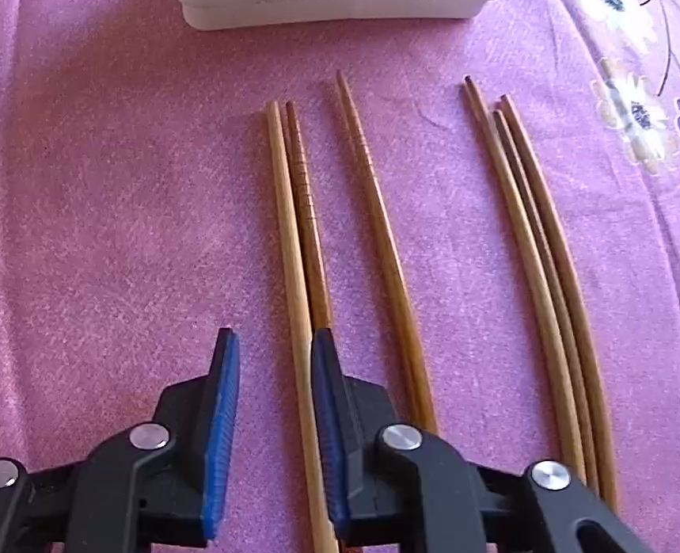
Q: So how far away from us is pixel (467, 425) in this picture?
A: Roughly 156 mm
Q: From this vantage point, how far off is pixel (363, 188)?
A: Roughly 162 mm
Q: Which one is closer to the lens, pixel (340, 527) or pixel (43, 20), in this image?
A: Pixel (340, 527)
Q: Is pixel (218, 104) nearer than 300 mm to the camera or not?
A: Yes
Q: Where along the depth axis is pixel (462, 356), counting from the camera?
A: Roughly 160 mm
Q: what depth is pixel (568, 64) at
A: Roughly 200 mm
